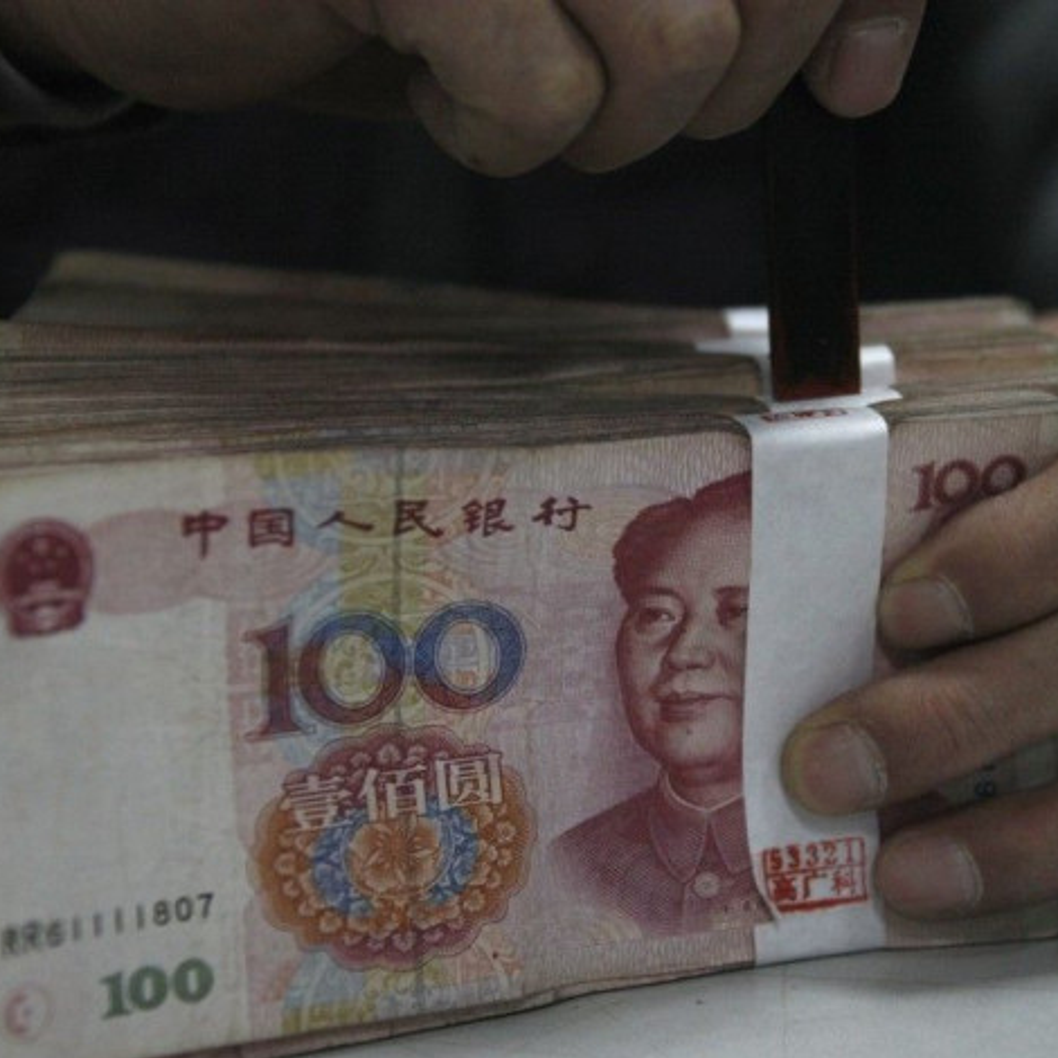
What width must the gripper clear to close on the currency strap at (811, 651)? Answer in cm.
1.7 cm
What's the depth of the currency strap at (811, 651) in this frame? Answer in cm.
31.8 cm
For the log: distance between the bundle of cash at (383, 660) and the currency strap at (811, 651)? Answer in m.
0.057 m
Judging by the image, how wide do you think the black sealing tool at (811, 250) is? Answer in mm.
12 mm
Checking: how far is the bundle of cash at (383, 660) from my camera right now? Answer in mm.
302 mm
